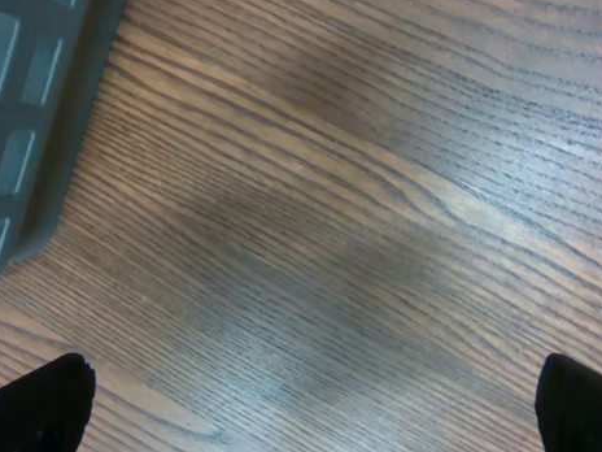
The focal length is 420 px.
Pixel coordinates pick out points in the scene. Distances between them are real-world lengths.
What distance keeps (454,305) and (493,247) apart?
0.031m

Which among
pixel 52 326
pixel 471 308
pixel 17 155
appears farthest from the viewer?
pixel 52 326

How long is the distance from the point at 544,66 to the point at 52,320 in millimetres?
266

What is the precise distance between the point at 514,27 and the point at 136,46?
165mm

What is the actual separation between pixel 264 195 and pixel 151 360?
10.7cm

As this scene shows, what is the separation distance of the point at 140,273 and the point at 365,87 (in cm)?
14.1

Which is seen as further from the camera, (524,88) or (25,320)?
(25,320)

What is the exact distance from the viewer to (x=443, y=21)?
17.2 centimetres

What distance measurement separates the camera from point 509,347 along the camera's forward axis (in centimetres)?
18.5

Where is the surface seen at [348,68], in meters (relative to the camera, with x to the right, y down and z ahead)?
(0.020, -0.068, 0.181)

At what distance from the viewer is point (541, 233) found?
0.176 metres

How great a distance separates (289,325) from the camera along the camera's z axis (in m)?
0.202

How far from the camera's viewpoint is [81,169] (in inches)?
8.35

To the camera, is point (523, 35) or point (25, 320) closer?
point (523, 35)

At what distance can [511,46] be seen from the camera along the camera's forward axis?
0.553 ft

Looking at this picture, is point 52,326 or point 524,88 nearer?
point 524,88

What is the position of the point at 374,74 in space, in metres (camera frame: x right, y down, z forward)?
(0.031, -0.064, 0.180)

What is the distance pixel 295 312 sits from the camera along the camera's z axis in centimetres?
20.1

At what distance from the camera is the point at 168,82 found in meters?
0.197

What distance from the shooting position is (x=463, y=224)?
0.594 feet

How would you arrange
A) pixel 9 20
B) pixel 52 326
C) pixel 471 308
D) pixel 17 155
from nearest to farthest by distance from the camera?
pixel 9 20
pixel 17 155
pixel 471 308
pixel 52 326

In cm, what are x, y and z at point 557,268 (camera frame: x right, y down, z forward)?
(10.9, 1.8, 17.6)

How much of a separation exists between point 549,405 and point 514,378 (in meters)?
0.119
